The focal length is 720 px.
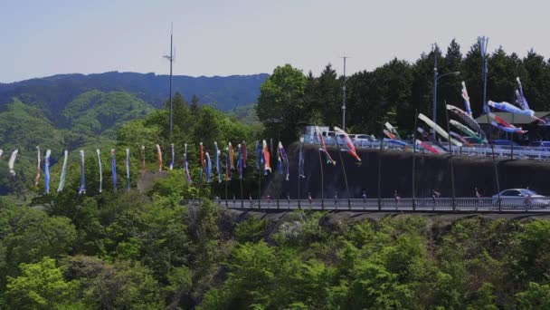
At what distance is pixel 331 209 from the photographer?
44.1 meters

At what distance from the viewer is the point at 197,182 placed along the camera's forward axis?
66.4m

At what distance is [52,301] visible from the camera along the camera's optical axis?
45562 millimetres

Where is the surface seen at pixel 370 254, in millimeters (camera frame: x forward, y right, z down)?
(33594, 4425, 4593)

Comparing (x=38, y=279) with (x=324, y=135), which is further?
(x=324, y=135)

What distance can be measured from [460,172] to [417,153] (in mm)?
5956

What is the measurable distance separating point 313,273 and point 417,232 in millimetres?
5506

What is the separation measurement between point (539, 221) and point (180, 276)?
994 inches

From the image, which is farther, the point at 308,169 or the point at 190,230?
the point at 308,169

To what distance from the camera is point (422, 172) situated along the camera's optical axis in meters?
49.6

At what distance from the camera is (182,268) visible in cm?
4825

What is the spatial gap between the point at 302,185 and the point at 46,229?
22039 mm

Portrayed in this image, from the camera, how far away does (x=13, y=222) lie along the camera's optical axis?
2393 inches

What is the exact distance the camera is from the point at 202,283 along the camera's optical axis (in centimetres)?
4591

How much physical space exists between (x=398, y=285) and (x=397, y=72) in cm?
5137

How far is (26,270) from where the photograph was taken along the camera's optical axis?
1826 inches

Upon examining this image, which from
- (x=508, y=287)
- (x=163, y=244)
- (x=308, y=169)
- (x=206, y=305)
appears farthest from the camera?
(x=308, y=169)

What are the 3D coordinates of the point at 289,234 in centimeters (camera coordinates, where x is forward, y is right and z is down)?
(4250, 88, 464)

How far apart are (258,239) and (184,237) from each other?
7.02m

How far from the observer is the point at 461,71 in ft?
231

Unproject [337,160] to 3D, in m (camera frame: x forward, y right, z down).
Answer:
(60.34, 5.24, 0.49)

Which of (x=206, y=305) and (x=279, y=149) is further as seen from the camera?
(x=279, y=149)

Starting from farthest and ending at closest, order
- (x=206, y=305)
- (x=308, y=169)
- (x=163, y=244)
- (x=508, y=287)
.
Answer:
1. (x=308, y=169)
2. (x=163, y=244)
3. (x=206, y=305)
4. (x=508, y=287)
